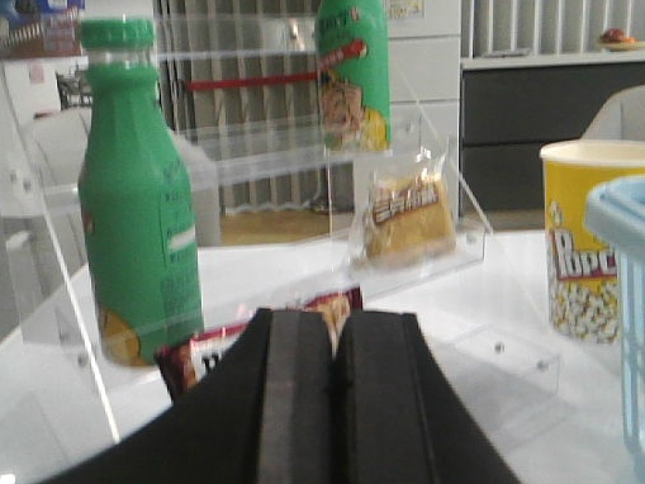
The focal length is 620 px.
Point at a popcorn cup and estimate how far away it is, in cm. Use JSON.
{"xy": [582, 273], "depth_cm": 58.5}
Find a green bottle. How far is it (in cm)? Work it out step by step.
Position in the image: (134, 179)
Edge pixels: (80, 197), (189, 182)
Size in pixels = √((189 − 80)² + (197 − 182)²) = 110 px
Real size ≈ 6.3 cm
Depth = focal length × real size ÷ size in pixels = 620 × 6.3 ÷ 110 = 35.5 cm
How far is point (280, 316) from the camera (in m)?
0.110
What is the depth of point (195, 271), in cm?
39.9
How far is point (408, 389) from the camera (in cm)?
8.9
